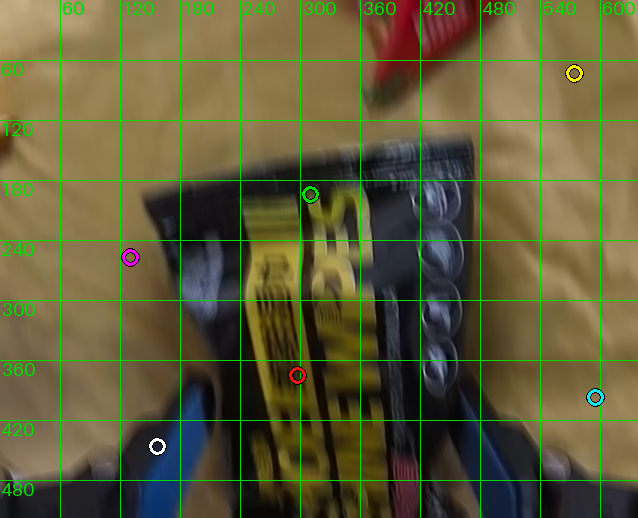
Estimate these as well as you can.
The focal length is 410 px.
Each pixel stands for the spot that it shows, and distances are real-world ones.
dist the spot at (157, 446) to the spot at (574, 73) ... 13 cm
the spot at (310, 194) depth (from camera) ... 9 cm
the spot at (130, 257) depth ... 11 cm
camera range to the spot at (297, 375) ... 10 cm
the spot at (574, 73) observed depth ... 8 cm
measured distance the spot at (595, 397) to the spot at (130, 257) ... 14 cm
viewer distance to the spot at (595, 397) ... 9 cm
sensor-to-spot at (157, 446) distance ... 8 cm
